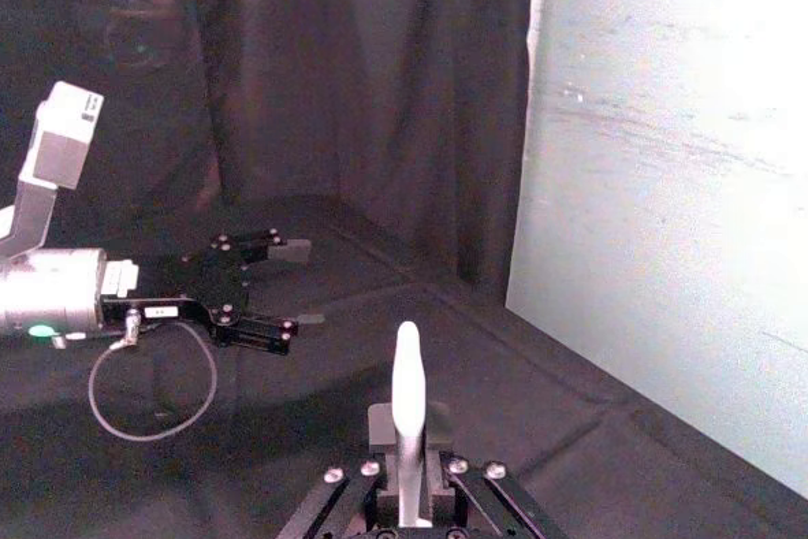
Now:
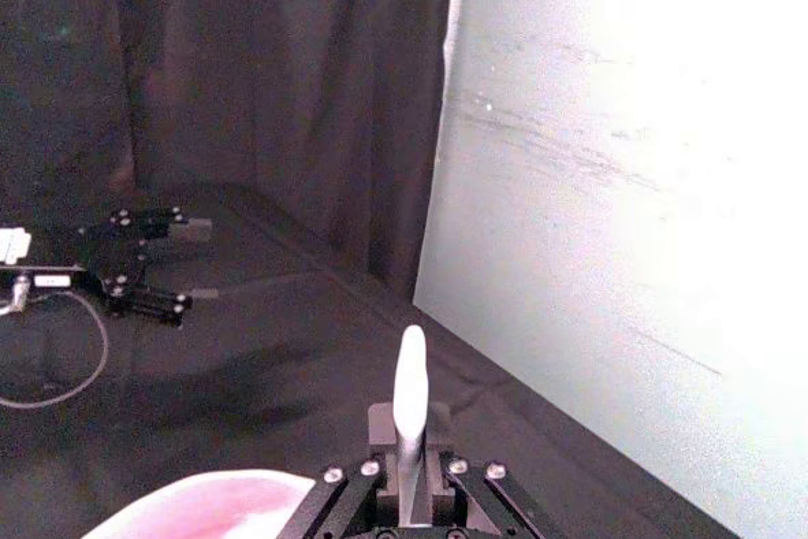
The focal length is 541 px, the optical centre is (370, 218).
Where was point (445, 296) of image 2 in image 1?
[539, 299]
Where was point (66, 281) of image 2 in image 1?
[174, 311]
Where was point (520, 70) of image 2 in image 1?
[614, 55]
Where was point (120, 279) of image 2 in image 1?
[227, 308]
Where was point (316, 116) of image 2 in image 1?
[396, 121]
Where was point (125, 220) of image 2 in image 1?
[225, 246]
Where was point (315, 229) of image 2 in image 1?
[400, 236]
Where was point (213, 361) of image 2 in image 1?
[318, 384]
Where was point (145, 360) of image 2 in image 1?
[250, 385]
